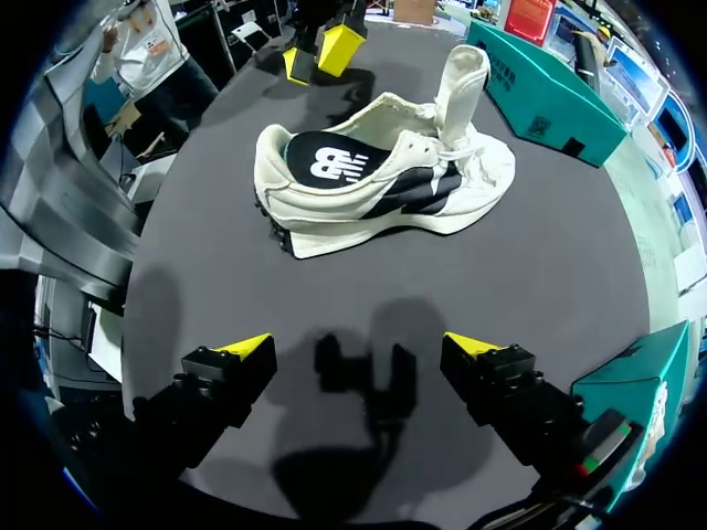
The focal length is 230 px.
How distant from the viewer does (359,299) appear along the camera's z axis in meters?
0.218

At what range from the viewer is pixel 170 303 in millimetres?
215

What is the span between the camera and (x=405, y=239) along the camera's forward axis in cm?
24.0

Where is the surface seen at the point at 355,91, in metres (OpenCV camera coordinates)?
(-0.006, -0.294, 0.349)

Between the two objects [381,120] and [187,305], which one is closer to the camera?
[381,120]

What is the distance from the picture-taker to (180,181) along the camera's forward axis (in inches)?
11.19

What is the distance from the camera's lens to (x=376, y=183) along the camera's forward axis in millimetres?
166

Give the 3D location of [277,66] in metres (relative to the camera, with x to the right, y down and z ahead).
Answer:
(-0.200, -0.465, 0.418)

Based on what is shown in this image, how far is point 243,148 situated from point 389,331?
0.322 metres

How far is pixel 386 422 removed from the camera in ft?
0.568

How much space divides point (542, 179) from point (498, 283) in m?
0.214

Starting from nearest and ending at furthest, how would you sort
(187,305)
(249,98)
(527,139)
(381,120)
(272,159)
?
(272,159) < (381,120) < (187,305) < (527,139) < (249,98)

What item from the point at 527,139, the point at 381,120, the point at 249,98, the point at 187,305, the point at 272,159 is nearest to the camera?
the point at 272,159

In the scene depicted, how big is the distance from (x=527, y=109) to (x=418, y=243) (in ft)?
1.049

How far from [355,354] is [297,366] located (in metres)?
0.055

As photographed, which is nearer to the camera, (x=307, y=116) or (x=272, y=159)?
(x=272, y=159)

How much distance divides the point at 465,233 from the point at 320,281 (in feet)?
0.536

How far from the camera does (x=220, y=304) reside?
21.6 centimetres

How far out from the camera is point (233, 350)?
0.260ft

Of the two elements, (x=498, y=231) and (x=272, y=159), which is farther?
(x=498, y=231)

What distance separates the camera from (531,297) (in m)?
0.209

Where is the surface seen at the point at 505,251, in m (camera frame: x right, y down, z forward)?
(0.168, -0.003, 0.231)

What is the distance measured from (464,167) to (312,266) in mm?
178
